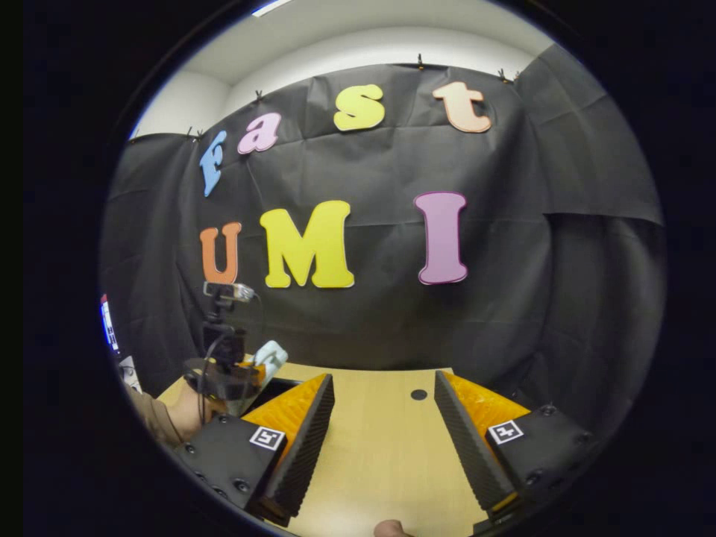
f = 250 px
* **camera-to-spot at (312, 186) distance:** 74.3 cm
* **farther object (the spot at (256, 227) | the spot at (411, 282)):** The spot at (256, 227)
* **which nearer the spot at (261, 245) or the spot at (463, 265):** The spot at (463, 265)
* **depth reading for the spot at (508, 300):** 67.7 cm
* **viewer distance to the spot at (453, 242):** 65.9 cm
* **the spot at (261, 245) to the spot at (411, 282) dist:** 56.6 cm
